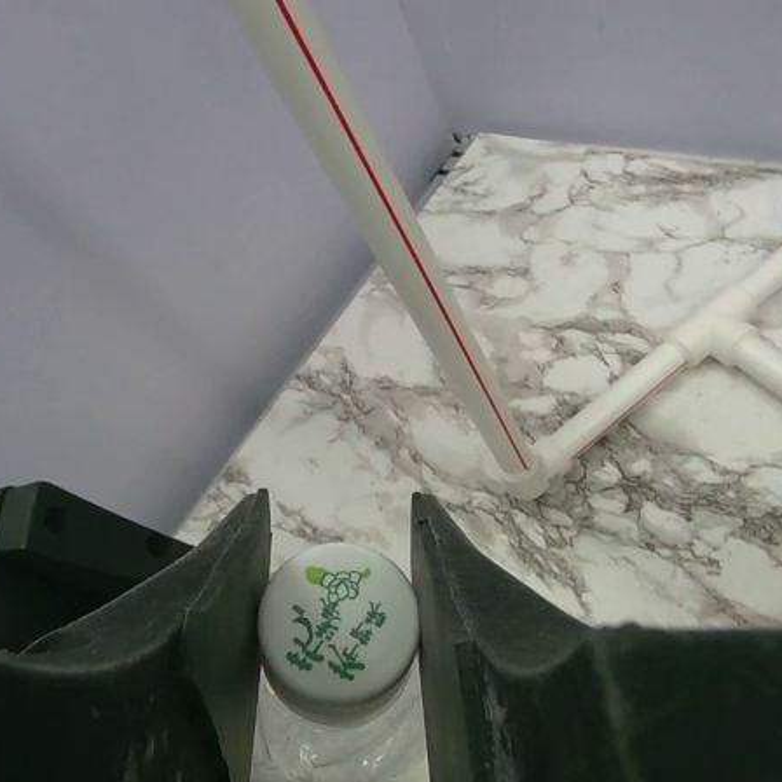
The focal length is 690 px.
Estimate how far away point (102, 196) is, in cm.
53.4
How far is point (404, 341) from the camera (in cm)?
67.2
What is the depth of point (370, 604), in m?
0.118
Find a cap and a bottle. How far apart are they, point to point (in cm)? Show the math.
Cap: pixel (339, 611), depth ~ 11.8 cm
Bottle: pixel (339, 711), depth ~ 11.2 cm
Difference in the image plane ~ 1.5 cm
Depth difference = 11.8 - 11.2 = 0.6 cm
Total distance = sqrt(difference in the image plane**2 + depth difference**2) = sqrt(1.5**2 + 0.6**2) = 1.6 cm
